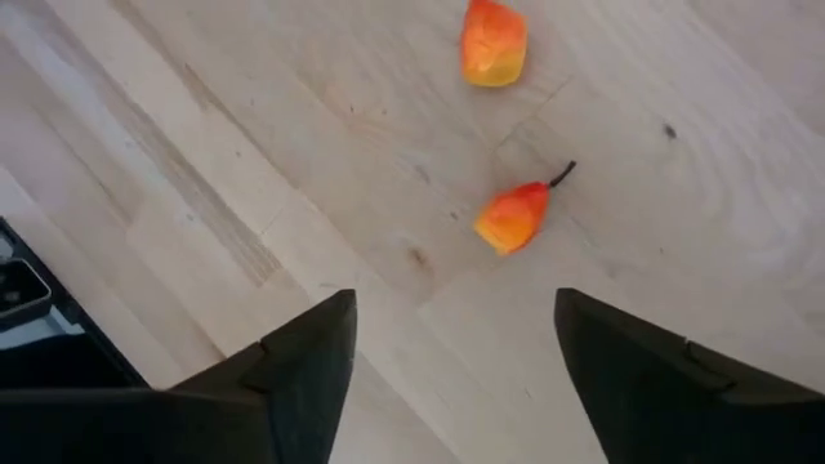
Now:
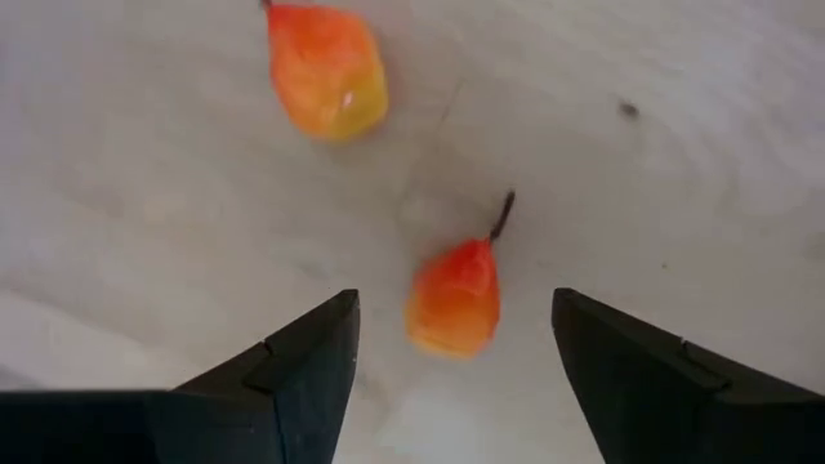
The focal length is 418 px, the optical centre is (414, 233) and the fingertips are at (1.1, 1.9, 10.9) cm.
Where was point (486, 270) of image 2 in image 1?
[539, 200]
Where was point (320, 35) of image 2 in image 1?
[499, 22]
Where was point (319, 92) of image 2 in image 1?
[484, 53]
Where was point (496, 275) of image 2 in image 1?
[544, 209]
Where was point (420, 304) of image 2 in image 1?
[485, 214]
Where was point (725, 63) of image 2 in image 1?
[744, 121]
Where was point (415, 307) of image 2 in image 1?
[481, 215]
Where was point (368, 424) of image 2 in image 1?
[414, 297]
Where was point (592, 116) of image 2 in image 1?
[644, 128]
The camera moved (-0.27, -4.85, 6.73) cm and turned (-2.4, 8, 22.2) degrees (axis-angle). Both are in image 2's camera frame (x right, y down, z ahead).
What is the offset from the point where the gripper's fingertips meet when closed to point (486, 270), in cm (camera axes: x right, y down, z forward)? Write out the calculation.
Same point in image 1: (539, 200)
Lens distortion: small
With the camera's turn undone = (539, 200) rotated by (2.4, -8, -22.2) degrees = (455, 151)
Shift in y = 151 - 270 = -119 px
Pixels from centre = 151 - 233 = -82 px
Depth = (focal length · move down - pixels from centre · move ahead) / shift = (418 · (-4.85) - (-82) · 6.73) / (-119) = (-2027.3 - (-551.86)) / (-119) = -1475.44 / (-119) = 12.4 cm
Right of the camera = (x - centre x) · depth / focal length = (486 - 414) · 12.4 / 418 = 2.1 cm
Down from the camera = (y - centre y) · depth / focal length = (270 - 233) · 12.4 / 418 = 1.1 cm
Offset = (right, down, depth) - fingertips = (2.1, 1.1, 12.4) - (1.1, 1.9, 10.9) = (1.0, -0.8, 1.5) cm
If I closed now, would that point be between the fingertips? no
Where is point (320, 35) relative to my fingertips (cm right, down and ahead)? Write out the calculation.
Same point in image 1: (499, 22)
Lens distortion: small, but the parallax is too slight for a reliable depth
Depth by eye ≈ 9.8 cm
Right of the camera = (x - centre x) · depth / focal length = (320 - 414) · 9.8 / 418 = -2.2 cm
Down from the camera = (y - centre y) · depth / focal length = (35 - 233) · 9.8 / 418 = -4.6 cm
Offset = (right, down, depth) - fingertips = (-2.2, -4.6, 9.8) - (1.1, 1.9, 10.9) = (-3.3, -6.5, -1.1) cm
If I closed now, would that point be between the fingertips? no
